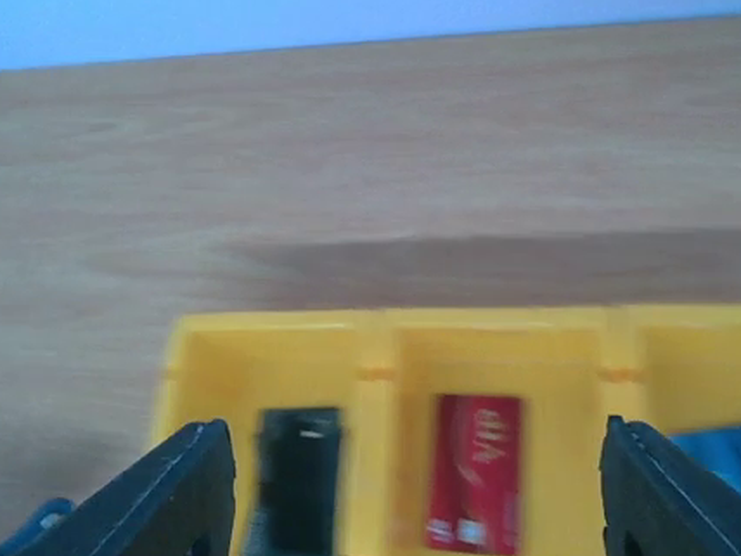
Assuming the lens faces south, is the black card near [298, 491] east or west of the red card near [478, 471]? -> East
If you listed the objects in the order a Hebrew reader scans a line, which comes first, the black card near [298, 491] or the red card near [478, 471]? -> The red card
